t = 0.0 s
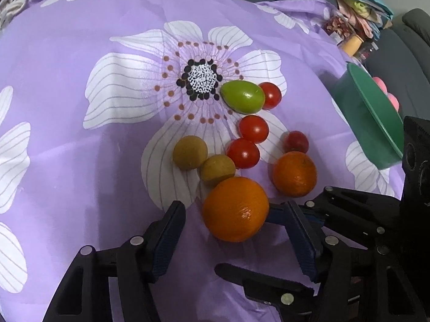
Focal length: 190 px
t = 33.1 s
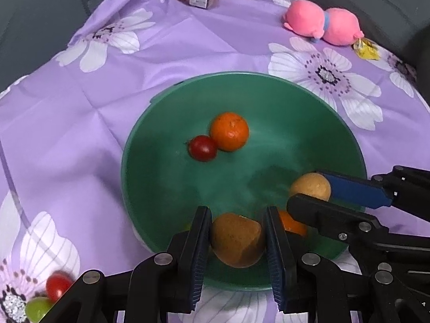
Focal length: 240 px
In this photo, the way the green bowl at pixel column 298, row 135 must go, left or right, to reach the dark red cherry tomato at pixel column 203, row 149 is left.
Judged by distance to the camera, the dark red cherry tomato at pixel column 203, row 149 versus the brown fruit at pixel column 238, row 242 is farther.
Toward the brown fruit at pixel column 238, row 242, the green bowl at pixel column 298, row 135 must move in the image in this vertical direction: down.
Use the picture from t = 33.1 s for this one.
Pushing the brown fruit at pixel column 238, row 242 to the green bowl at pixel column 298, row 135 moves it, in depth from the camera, farther
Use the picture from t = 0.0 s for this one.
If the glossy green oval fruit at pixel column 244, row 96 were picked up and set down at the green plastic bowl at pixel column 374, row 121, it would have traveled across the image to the right.
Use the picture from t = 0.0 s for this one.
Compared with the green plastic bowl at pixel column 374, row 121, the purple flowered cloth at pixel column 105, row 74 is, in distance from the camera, closer.
